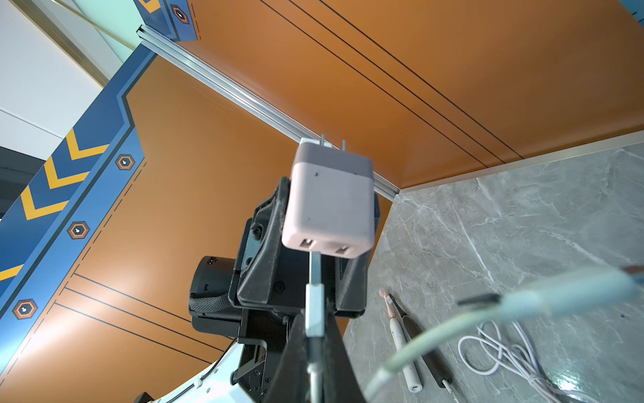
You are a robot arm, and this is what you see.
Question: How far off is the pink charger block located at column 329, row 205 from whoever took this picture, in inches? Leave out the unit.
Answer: 3.7

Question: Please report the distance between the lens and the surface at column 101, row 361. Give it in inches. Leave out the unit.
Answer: 22.9

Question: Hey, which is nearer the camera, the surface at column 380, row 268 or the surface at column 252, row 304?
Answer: surface at column 252, row 304

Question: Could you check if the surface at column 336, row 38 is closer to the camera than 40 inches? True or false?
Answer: True.

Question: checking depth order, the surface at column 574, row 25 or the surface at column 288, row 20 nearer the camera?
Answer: surface at column 574, row 25

